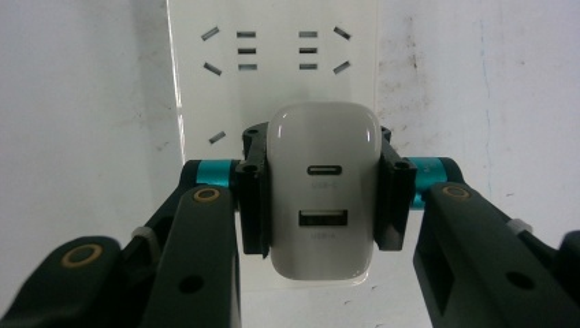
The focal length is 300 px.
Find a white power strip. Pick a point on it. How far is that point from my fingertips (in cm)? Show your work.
Where the fingertips would meet: at (313, 181), depth ≈ 11.2 cm
White power strip: at (268, 53), depth ≈ 12.2 cm
Ahead = object depth - fingertip depth = 12.2 - 11.2 = 1.0 cm
Right of the fingertips ≈ -1.7 cm
Down from the fingertips ≈ -5.2 cm
Straight-line distance = sqrt(ahead^2 + right^2 + down^2) = sqrt(1.0^2 + (-1.7)^2 + (-5.2)^2) = 5.6 cm
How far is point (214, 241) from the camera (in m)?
0.06
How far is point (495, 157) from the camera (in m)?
0.17
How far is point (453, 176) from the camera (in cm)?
8.8
